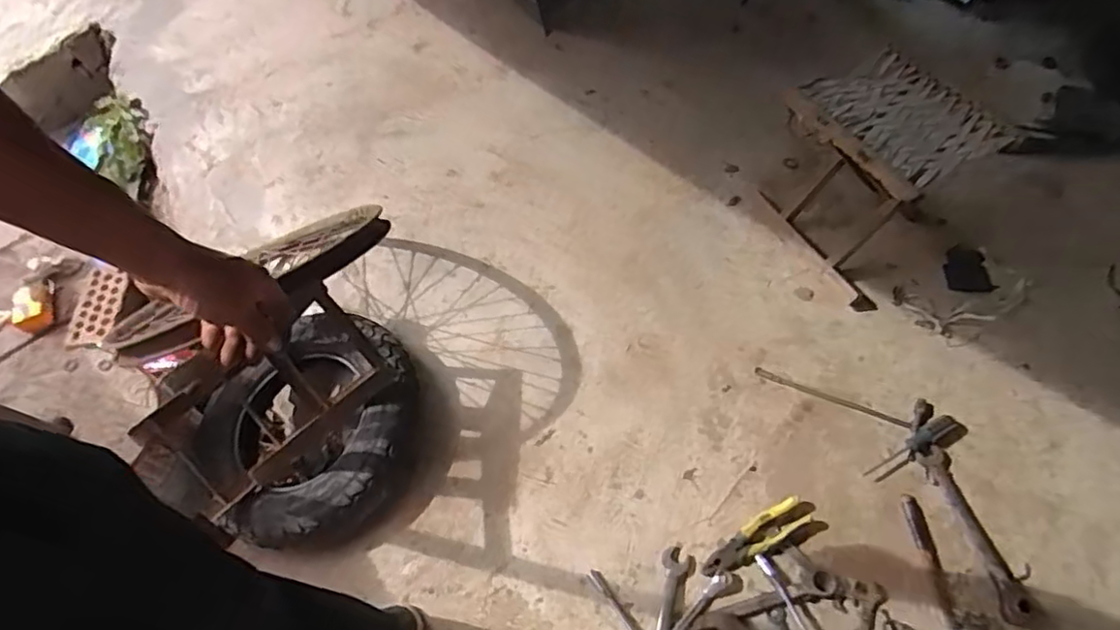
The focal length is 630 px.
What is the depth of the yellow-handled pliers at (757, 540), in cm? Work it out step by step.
Edges: (701, 569), (815, 509)
Actual span across the line of sight ≈ 20.7 cm
Span in pixels = √((815 − 701)² + (569 − 509)²) = 129 px
Distance from the camera = focal length × actual span ÷ span in pixels = 630 × 20.7 ÷ 129 = 101.1 cm
